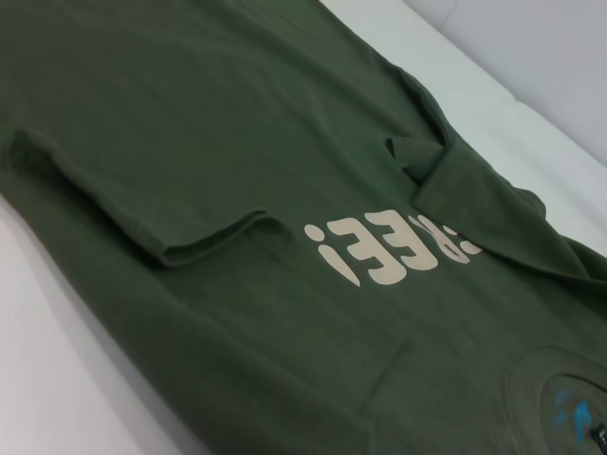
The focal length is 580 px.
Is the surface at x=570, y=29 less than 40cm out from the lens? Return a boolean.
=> False
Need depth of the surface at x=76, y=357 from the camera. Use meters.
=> The camera is 0.211m from the surface at x=76, y=357.
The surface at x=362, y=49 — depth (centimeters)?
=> Around 67.0cm.
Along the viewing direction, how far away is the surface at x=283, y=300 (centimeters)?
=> Looks like 28.1cm.
